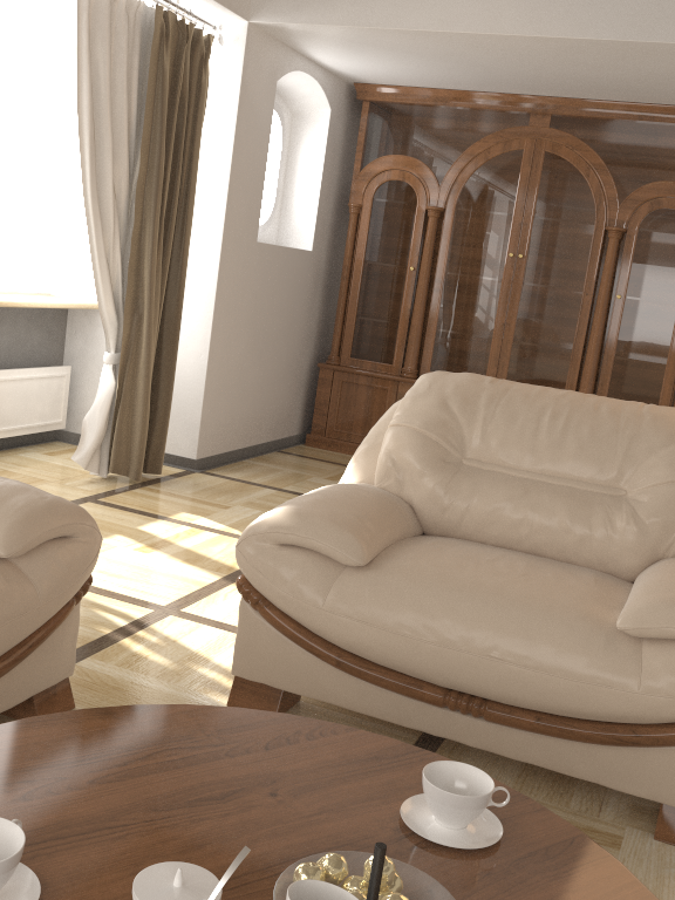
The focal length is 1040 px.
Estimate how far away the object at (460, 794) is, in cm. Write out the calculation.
Opposite edges: (423, 793), (509, 793)
True span ≈ 12.4 cm
Span in the image = 509 - 423 = 86 px
Depth = focal length * true span / span in the image = 1040 * 12.4 / 86 = 150.0 cm
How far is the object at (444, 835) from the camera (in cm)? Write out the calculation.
Opposite edges: (400, 811), (502, 835)
True span ≈ 15.3 cm
Span in the image = sqrt((502 - 400)^2 + (835 - 811)^2) = 105 px
Depth = focal length * true span / span in the image = 1040 * 15.3 / 105 = 151.5 cm
